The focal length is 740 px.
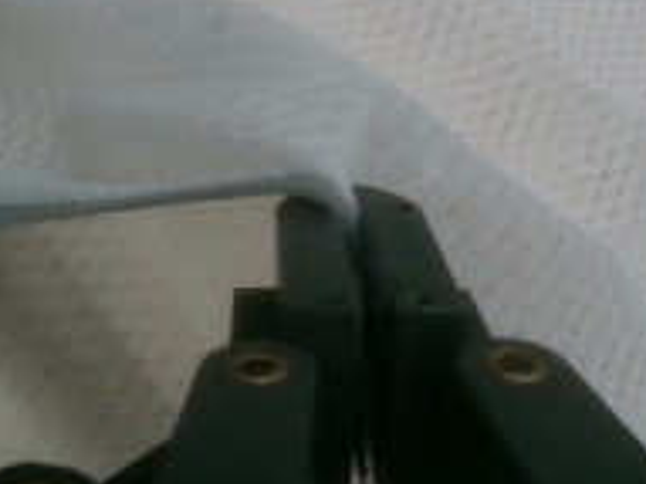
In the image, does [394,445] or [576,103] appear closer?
[394,445]

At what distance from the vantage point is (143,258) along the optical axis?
181 mm

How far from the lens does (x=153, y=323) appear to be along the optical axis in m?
0.18

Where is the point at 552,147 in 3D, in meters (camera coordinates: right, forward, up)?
(0.070, 0.230, 0.029)

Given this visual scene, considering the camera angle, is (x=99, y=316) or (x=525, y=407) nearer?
(x=525, y=407)

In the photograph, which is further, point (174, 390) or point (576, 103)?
point (576, 103)

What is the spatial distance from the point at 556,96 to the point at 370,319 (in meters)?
0.18

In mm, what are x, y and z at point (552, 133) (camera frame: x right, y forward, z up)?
(71, 232, 34)

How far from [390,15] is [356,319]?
17.7 cm

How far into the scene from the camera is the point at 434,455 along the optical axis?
7.9cm

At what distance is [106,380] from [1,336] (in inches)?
1.03

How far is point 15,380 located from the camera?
163mm

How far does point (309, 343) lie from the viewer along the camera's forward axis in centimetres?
7.8

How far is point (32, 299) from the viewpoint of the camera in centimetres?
17.1

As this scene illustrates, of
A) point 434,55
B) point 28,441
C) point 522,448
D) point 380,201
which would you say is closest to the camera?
point 522,448

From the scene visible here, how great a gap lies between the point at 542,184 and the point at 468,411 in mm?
167

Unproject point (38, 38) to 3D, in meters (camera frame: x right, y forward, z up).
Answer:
(-0.071, 0.176, 0.051)

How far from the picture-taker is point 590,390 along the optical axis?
0.07 metres

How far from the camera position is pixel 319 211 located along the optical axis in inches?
4.12

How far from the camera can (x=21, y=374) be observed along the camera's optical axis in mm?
164

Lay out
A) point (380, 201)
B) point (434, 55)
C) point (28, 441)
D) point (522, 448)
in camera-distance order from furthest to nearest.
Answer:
point (434, 55), point (28, 441), point (380, 201), point (522, 448)
